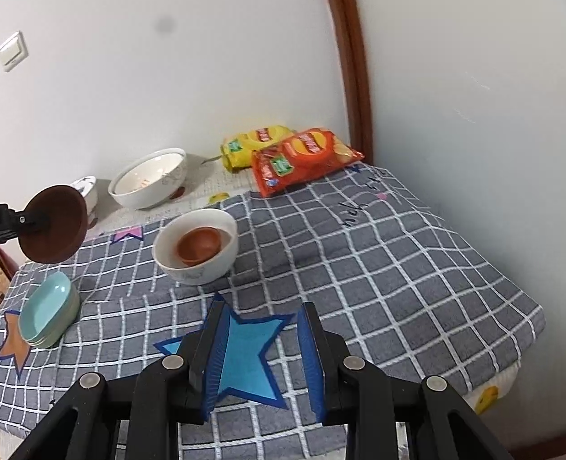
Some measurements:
closer: the white bowl at 199,275 or the brown bowl at 52,229	brown bowl
the spot at pixel 289,258 vs the spot at pixel 274,30 nearer	spot at pixel 289,258
deeper of the spot at pixel 418,367 and the blue star at 246,360	blue star at 246,360
direct distance the brown bowl at 52,229–the white bowl at 199,275 (centimetres)	19
the spot at pixel 136,50 or the spot at pixel 446,83 farther away	spot at pixel 136,50
